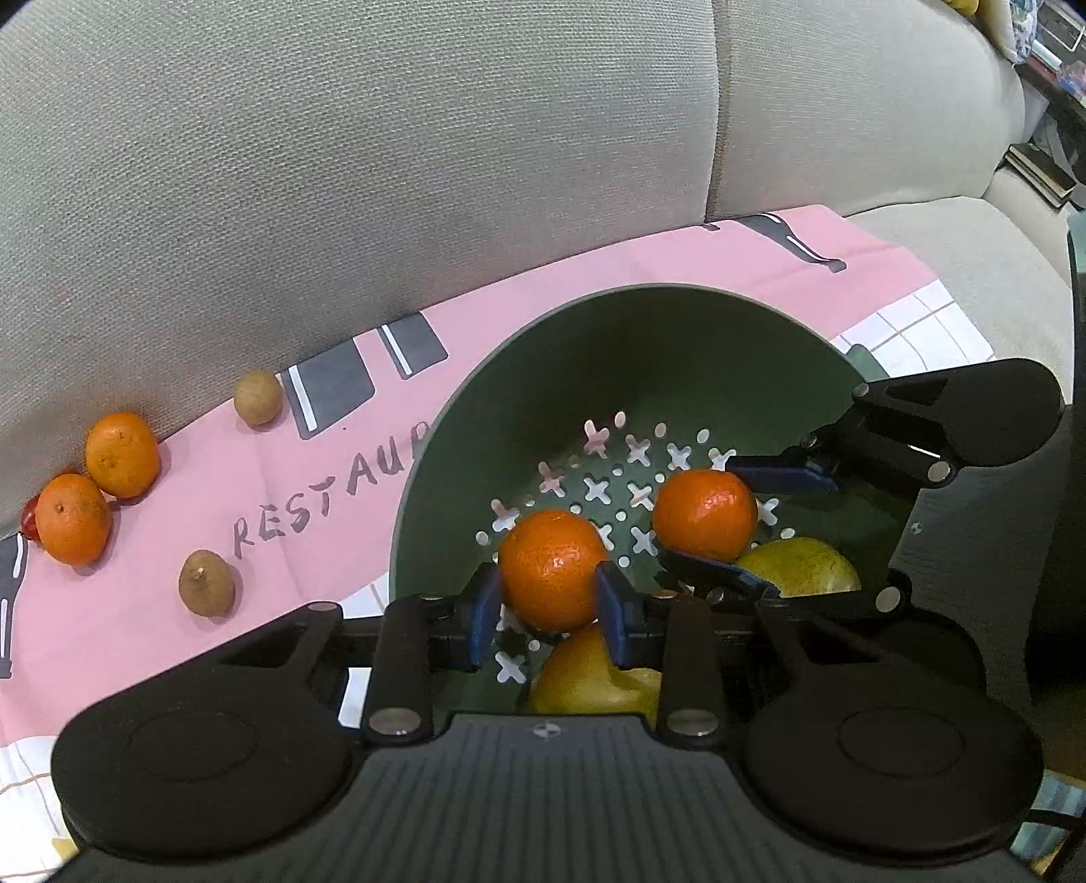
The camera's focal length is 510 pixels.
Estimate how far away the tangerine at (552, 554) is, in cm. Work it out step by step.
Real size: about 3.7 cm
Edge pixels: (537, 630), (562, 510)
Size in the image = sqrt((562 - 537)^2 + (630 - 510)^2) = 123 px
Distance = focal length * real size / size in the image = 510 * 3.7 / 123 = 15.3 cm
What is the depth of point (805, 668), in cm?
6.6
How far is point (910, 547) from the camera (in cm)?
9.2
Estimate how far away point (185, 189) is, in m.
0.150
